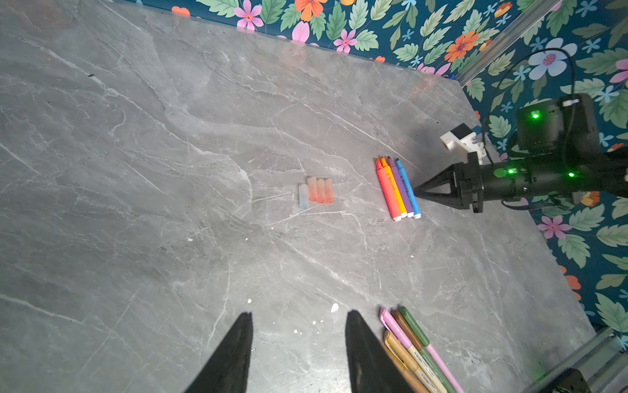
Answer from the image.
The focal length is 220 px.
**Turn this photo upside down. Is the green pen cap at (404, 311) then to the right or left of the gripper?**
left

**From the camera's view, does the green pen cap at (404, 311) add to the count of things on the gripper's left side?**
no

